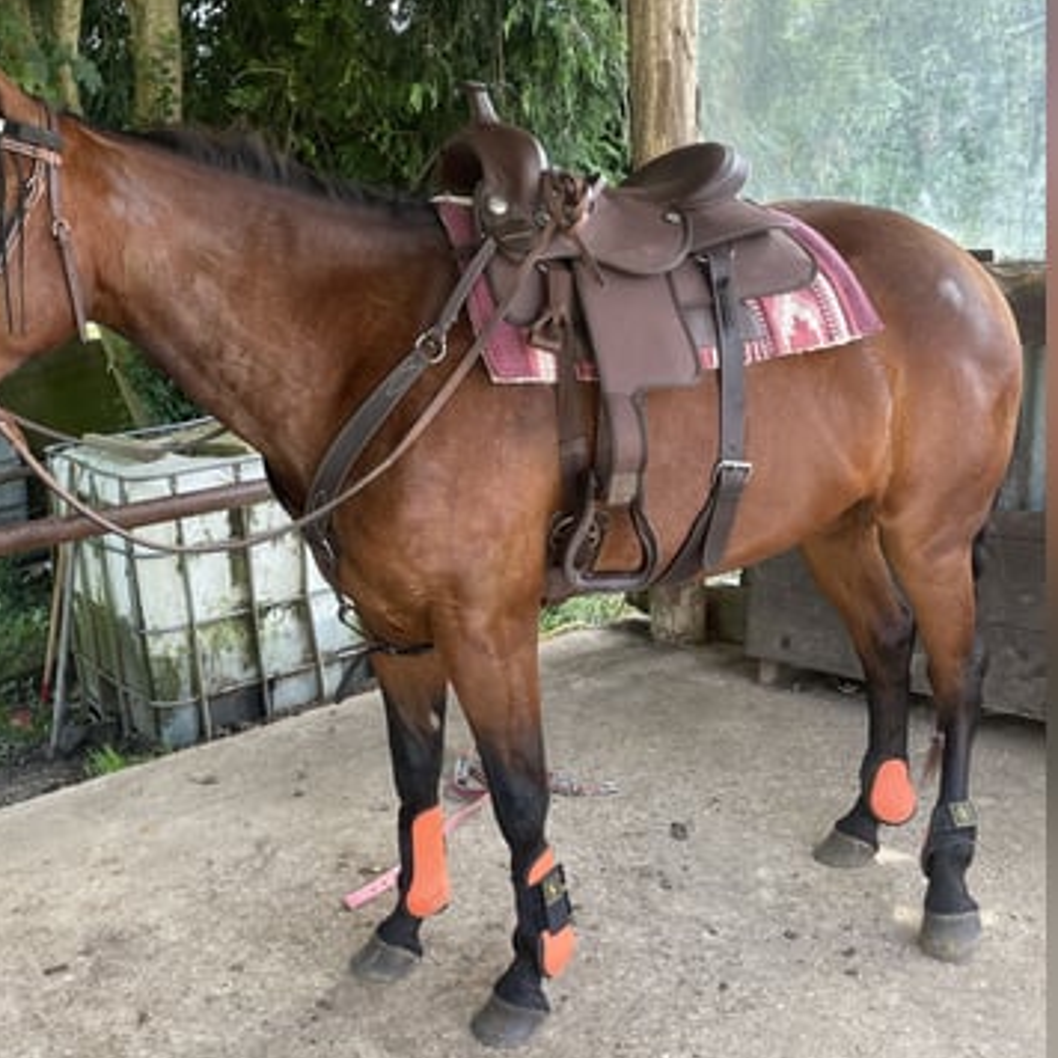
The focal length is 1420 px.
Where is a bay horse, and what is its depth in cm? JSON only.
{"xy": [476, 471], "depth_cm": 243.8}
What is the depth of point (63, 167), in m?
2.22
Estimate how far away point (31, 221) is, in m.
2.19
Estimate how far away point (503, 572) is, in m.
2.49
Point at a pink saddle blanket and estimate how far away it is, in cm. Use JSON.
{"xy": [762, 331], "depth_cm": 262.1}
